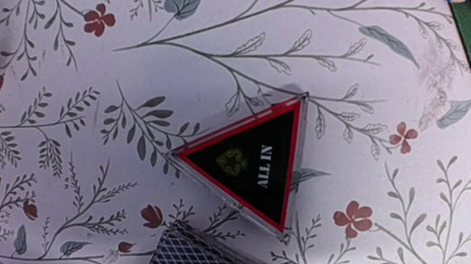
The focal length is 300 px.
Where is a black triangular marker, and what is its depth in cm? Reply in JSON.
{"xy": [247, 157], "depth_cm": 13.3}
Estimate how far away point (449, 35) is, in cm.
12.7
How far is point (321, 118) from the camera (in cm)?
13.4
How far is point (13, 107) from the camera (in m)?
0.14
